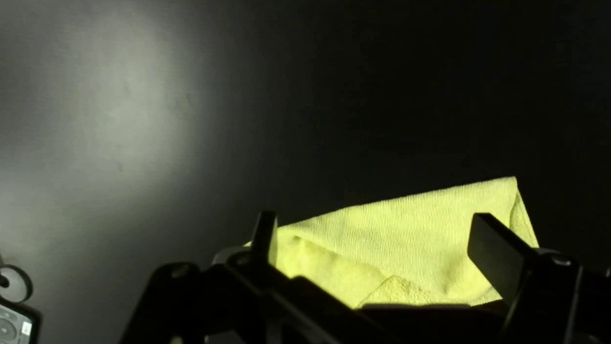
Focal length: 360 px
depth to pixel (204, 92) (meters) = 0.405
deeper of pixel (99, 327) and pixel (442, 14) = pixel (99, 327)
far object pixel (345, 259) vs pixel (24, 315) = pixel (24, 315)
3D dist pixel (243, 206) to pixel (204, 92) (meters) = 0.140
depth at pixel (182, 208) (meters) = 0.452
